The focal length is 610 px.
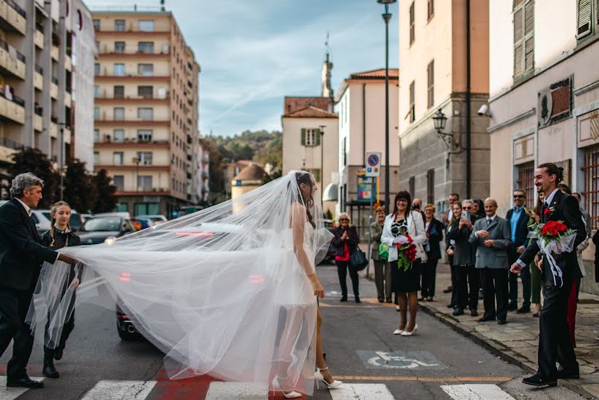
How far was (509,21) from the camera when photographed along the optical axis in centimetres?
1589

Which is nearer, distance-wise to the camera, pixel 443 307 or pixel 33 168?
pixel 443 307

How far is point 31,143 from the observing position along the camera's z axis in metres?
39.1

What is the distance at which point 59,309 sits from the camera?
6.30 meters

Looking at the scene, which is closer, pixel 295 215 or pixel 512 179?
pixel 295 215

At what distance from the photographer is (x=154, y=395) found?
5.52 m

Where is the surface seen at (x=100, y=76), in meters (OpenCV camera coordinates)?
(-25.23, -15.56, 76.88)

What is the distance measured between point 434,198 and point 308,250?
16.3 m

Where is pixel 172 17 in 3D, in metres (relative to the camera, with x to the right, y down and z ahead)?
(-16.28, -23.32, 77.54)

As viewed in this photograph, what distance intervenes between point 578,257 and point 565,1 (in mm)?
7543

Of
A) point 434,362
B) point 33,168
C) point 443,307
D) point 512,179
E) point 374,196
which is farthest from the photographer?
point 374,196

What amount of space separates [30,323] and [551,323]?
16.5 ft

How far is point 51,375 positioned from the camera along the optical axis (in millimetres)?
6104

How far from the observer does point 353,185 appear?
145ft

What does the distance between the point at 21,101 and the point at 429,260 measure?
3435 cm

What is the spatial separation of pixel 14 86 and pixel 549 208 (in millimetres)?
39428

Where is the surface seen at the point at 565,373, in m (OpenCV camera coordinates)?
(2.64, 1.71, 6.06)

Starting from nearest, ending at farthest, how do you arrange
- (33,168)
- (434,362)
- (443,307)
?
(434,362) < (443,307) < (33,168)

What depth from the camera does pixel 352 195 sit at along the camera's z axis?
44.0m

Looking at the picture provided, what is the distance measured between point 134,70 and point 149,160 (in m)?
11.6

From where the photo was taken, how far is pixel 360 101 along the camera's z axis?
146 ft

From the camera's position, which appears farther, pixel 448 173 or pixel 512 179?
pixel 448 173

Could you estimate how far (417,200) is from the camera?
1242cm
